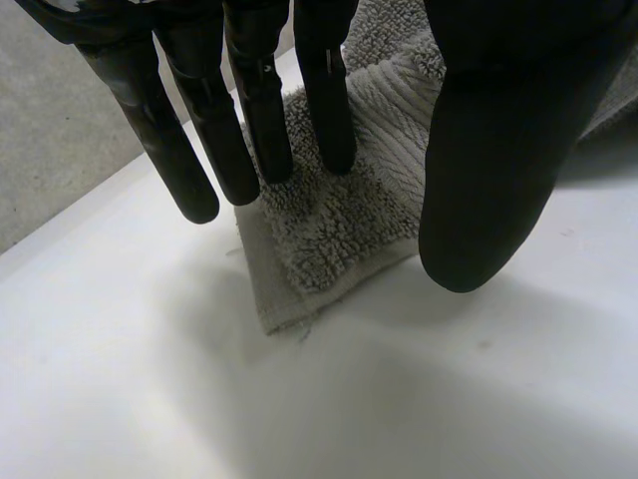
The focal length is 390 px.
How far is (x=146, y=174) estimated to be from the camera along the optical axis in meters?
0.508

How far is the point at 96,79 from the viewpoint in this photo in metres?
0.521

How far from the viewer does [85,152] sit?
52.5 cm

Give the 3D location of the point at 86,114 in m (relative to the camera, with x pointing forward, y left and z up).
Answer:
(0.520, 0.313, 0.172)

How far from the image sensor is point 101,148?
53.7 cm

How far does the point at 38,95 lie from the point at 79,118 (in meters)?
0.048

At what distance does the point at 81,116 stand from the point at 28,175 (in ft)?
0.331

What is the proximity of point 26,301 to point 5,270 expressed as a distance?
0.095 m

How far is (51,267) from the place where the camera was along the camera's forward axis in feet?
1.316

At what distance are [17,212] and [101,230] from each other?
14.8 cm

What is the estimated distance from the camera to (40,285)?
38.3 centimetres

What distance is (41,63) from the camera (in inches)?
18.92

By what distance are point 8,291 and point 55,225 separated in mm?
120

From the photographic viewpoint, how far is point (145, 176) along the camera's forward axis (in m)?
0.506

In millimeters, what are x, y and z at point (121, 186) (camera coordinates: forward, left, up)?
(506, 259, 74)

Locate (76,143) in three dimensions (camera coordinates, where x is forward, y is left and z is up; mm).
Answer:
(517, 325, 133)

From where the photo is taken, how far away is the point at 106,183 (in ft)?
1.751

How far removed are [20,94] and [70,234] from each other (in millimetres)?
188
